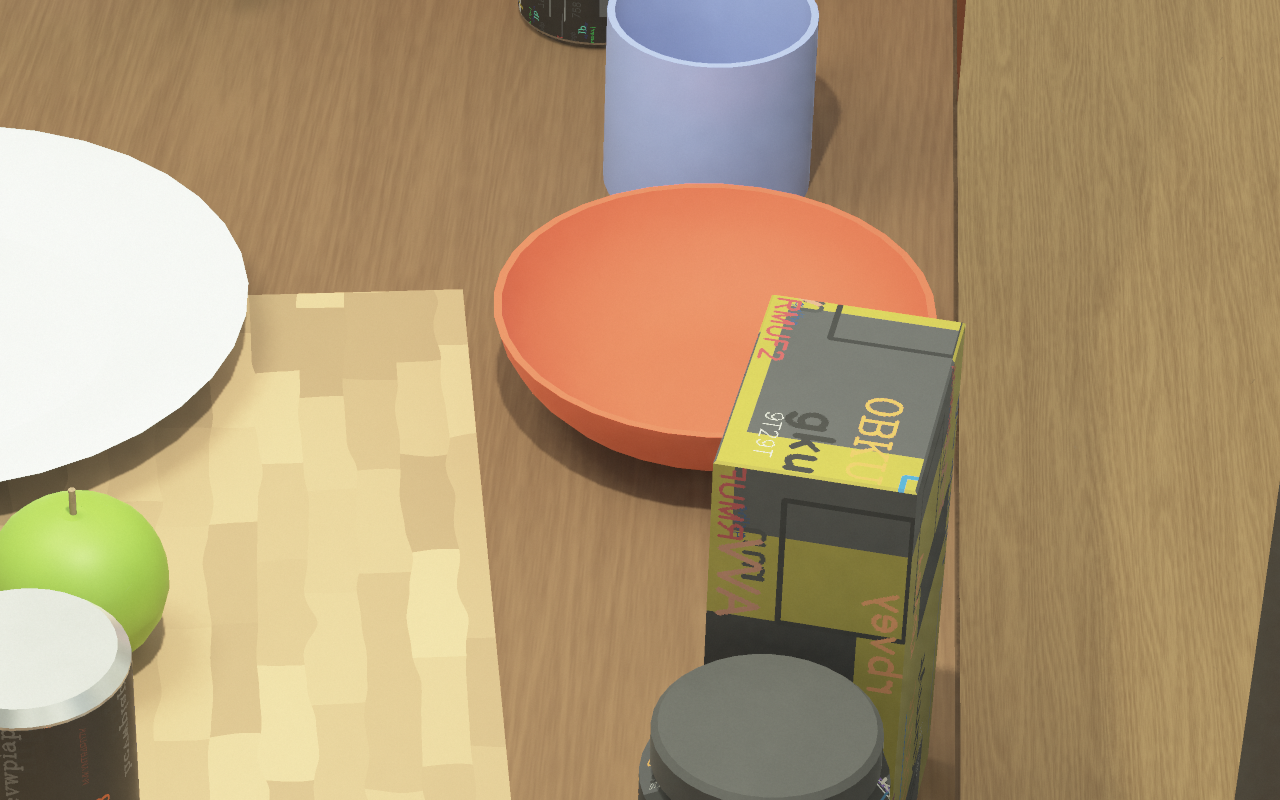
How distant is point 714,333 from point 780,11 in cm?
15.7

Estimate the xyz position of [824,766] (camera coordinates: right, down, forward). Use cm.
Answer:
(5.5, 10.8, 128.6)

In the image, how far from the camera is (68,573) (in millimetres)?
1469

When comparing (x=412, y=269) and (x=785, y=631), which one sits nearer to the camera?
(x=785, y=631)

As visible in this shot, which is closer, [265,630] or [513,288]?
[265,630]

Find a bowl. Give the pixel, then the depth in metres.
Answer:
[679,305], 1.679 metres

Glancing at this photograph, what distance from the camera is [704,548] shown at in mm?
1571

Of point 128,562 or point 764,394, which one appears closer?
point 764,394

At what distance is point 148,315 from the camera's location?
166.4cm

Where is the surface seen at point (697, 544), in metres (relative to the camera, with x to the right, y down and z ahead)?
(0.021, 0.052, 1.572)

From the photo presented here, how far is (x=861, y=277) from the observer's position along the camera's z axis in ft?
5.462

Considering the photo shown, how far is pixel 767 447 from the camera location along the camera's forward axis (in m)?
1.317

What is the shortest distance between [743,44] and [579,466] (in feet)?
0.806

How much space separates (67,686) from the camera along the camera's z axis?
1.310m

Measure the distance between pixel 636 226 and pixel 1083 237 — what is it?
1.259 metres

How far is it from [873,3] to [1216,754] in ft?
2.432

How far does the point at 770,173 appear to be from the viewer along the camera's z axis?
5.665ft

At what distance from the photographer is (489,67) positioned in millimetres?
1832
